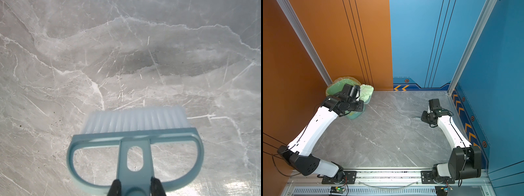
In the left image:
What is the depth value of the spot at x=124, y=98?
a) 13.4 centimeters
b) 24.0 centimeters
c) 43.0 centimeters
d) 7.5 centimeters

b

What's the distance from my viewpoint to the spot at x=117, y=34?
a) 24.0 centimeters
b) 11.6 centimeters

a

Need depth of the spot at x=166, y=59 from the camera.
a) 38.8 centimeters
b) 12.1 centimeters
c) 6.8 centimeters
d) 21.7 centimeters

d

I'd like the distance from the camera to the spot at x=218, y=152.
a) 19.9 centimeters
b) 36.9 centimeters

a

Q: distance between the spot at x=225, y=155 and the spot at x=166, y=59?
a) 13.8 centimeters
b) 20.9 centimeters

a

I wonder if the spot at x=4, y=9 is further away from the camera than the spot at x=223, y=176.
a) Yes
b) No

a

